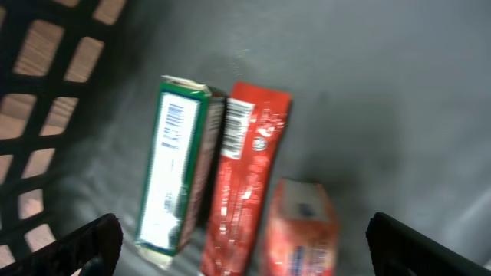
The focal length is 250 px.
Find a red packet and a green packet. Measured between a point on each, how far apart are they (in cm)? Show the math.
Red packet: pixel (258, 103), depth ≈ 13.8 cm
Green packet: pixel (189, 107), depth ≈ 12.1 cm
Difference across the image ≈ 3.4 cm
Depth difference = 13.8 - 12.1 = 1.7 cm
Distance = √(difference across the image² + depth difference²) = √(3.4² + 1.7²) = 3.8 cm
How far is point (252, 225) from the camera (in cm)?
15.2
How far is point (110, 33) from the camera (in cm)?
14.1
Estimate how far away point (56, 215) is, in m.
0.18
